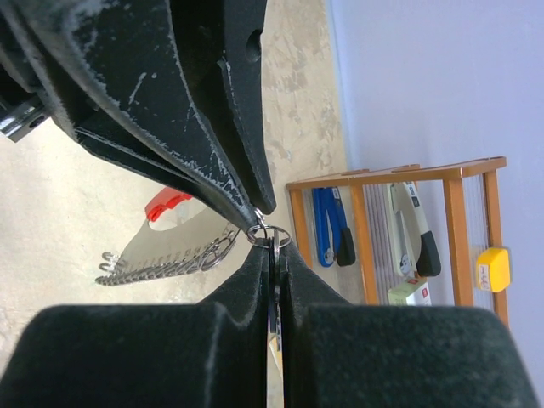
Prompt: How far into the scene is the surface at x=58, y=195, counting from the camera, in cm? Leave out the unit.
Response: 39.0

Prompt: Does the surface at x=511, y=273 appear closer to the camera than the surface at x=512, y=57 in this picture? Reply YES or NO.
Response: YES.

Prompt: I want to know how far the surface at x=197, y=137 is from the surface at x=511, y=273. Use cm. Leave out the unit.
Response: 41.8

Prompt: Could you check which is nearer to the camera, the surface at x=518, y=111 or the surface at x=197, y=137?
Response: surface at x=197, y=137

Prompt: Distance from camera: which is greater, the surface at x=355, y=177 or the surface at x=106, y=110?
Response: surface at x=355, y=177

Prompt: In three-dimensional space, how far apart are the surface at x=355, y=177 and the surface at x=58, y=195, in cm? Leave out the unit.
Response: 37.3

